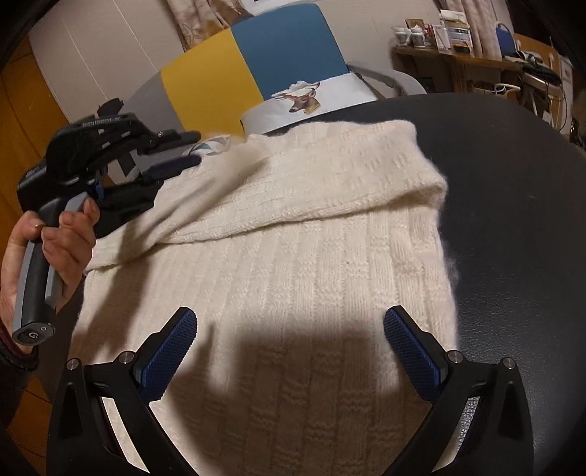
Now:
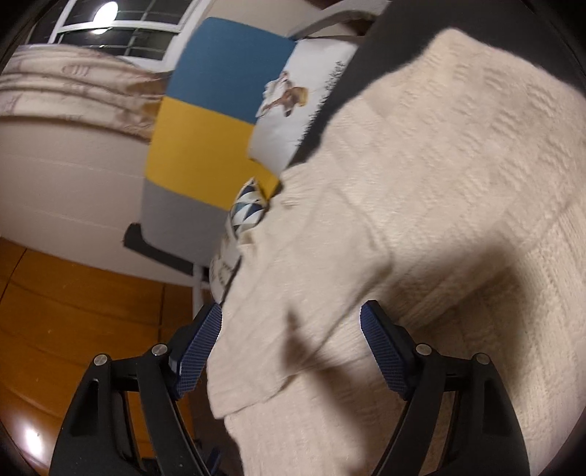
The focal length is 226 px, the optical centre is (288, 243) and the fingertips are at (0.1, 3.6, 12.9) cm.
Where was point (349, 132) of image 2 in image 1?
[304, 135]
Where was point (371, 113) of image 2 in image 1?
[324, 133]
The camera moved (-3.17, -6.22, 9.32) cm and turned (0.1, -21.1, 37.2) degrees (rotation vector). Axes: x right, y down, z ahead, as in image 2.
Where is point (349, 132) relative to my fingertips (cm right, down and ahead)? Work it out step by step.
Same point in image 1: (304, 135)
Lens distortion: too large to triangulate
Estimated depth: about 18.1 cm
Right of the camera: about 5.5 cm
Down from the camera: about -10.1 cm
From the fingertips = (right, down, depth) - fingertips = (5.5, -10.1, 18.1) - (0.1, 3.6, 12.9) = (5.4, -13.7, 5.2) cm
Would closing now pinch that exact spot? no
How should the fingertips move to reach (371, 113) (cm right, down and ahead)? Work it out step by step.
Same point in image 1: (324, 133)
Lens distortion: too large to triangulate
Estimated depth: about 15.8 cm
Right of the camera: about 7.0 cm
Down from the camera: about -11.0 cm
From the fingertips = (right, down, depth) - fingertips = (7.0, -11.0, 15.8) - (0.1, 3.6, 12.9) = (6.9, -14.6, 2.9) cm
Would closing now pinch that exact spot? no
